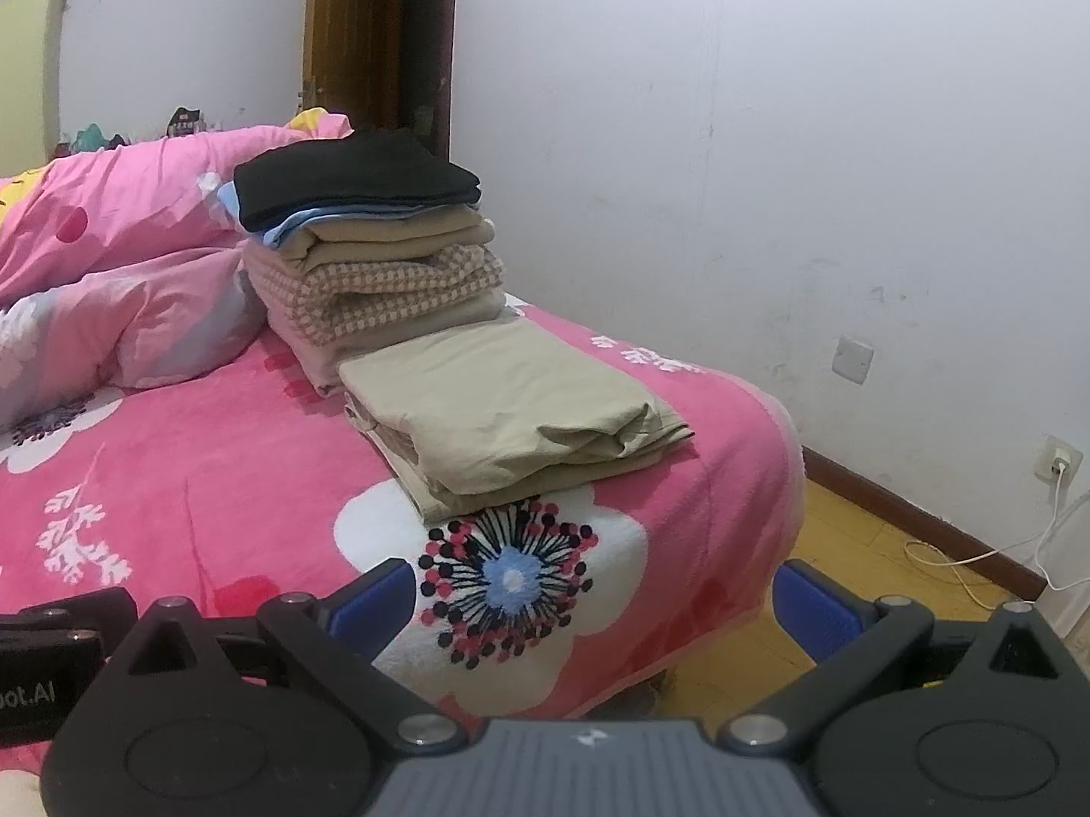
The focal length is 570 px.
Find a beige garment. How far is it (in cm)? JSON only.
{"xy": [483, 415], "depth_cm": 39.0}
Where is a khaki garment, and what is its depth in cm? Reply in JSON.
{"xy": [445, 218], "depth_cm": 51.0}
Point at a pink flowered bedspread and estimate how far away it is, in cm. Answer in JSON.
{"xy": [232, 486], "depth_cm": 38.0}
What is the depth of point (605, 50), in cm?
124.1
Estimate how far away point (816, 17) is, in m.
0.843
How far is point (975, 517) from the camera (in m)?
0.990
